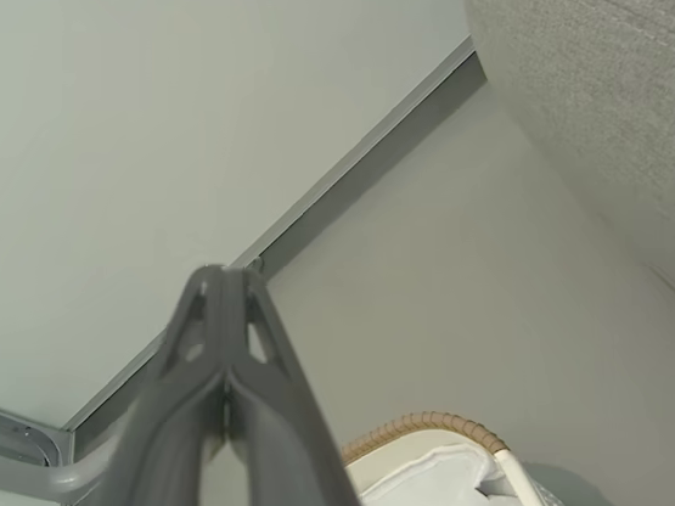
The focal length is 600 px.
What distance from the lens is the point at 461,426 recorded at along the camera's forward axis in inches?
15.91

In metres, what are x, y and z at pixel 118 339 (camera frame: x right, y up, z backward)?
(-0.305, -0.125, -0.803)

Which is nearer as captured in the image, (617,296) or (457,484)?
(457,484)

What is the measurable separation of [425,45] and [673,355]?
0.379m

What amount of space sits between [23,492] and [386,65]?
2.315ft

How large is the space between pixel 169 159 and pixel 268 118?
0.121 meters

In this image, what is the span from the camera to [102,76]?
0.572m

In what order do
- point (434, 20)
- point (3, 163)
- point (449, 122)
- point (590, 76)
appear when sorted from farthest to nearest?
point (449, 122), point (434, 20), point (3, 163), point (590, 76)

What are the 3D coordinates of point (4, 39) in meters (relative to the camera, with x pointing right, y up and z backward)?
(-0.317, 0.207, -0.517)

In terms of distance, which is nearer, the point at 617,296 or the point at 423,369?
the point at 617,296

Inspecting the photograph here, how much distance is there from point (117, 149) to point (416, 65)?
1.129 ft

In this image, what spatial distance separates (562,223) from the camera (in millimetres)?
605

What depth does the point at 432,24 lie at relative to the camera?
0.663m

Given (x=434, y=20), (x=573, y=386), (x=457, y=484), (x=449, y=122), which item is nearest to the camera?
(x=457, y=484)

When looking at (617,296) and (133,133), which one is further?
(133,133)

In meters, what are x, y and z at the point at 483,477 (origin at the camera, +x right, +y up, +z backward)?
(0.090, -0.144, -0.414)

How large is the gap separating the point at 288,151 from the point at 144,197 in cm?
17.9

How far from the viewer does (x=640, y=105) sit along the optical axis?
250 millimetres

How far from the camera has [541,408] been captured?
53.9cm

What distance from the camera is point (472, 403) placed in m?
0.579

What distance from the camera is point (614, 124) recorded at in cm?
27.0

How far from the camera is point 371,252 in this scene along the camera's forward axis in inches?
29.37

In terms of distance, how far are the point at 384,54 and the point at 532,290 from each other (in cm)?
28.7
